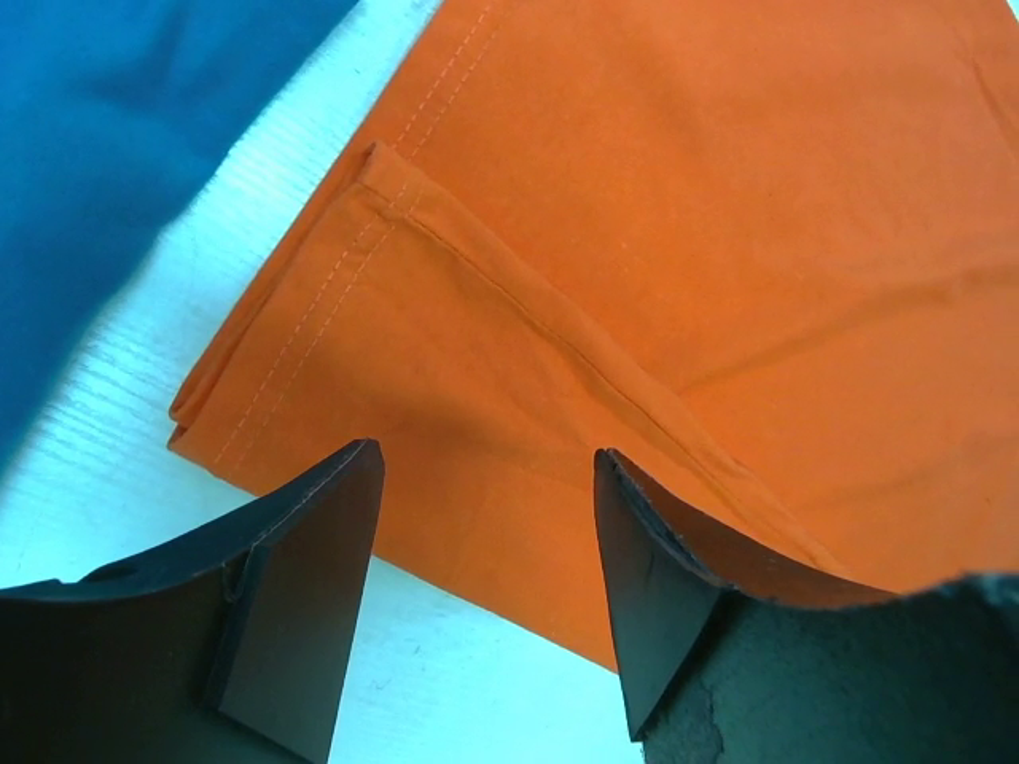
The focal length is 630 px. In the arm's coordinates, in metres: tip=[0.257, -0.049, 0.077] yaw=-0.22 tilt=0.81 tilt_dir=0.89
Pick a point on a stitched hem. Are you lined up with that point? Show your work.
Stitched hem: at (311, 311)
Where the gripper would land if lowered vertically: (416, 412)
Offset right in the picture: about -0.031 m
Offset up in the picture: about 0.034 m
Picture right, in the arm's axes = (cos(yaw), sin(yaw)) = (cos(-0.22), sin(-0.22)) = (0.976, -0.218)
Picture up, in the arm's axes = (-sin(yaw), cos(yaw)) = (0.218, 0.976)
Move = offset right * picture right + offset up * picture up = -0.031 * (0.976, -0.218) + 0.034 * (0.218, 0.976) = (-0.023, 0.040) m
Target = tip + move = (0.257, -0.049) + (-0.023, 0.040) = (0.234, -0.009) m
Length of the move = sqrt((-0.023)^2 + 0.040^2) = 0.046 m
Lined up (within 0.02 m)? 0.046 >= 0.02, so no
